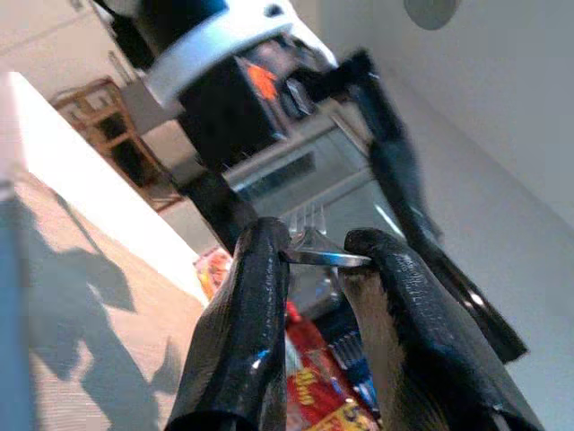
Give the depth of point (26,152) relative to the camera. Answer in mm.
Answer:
Around 258mm.
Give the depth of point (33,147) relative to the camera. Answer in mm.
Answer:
Around 266mm.
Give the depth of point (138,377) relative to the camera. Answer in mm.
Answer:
Around 222mm.
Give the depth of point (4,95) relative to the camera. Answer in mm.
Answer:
Around 299mm.
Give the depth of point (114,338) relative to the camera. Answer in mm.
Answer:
Around 222mm.
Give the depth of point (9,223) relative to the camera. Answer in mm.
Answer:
Around 218mm.
